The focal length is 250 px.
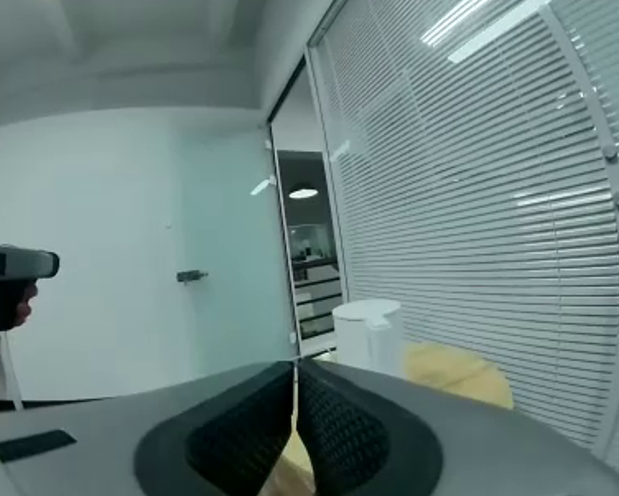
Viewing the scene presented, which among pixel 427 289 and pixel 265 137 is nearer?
pixel 427 289

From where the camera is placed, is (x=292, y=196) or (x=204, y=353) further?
(x=292, y=196)

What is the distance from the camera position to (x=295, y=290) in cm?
227.3

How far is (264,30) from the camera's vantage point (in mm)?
1894

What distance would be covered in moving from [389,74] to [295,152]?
1819mm

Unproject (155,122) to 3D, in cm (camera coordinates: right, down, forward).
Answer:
(-135.4, -109.5, 181.6)

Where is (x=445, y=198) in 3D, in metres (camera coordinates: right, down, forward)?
(0.454, -0.161, 0.764)

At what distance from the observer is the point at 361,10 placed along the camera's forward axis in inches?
35.67

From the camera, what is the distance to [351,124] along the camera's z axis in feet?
3.769

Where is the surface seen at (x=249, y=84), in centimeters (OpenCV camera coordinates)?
(-60.6, -166.0, 219.9)

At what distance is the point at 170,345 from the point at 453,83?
92.53 inches

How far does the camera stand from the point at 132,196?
1729mm

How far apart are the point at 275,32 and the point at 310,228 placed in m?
1.898

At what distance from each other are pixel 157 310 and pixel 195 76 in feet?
7.223

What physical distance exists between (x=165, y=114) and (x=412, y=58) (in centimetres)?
206.5

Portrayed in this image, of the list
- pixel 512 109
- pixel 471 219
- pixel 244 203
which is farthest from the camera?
pixel 244 203

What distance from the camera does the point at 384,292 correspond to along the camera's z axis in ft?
3.559

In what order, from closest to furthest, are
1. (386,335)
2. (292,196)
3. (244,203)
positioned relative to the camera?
(386,335) → (244,203) → (292,196)

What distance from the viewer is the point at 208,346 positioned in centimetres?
188.1

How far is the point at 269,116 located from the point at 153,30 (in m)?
1.646

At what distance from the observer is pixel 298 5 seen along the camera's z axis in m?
1.304

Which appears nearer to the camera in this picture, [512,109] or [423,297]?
[512,109]

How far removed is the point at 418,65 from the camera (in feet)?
2.425
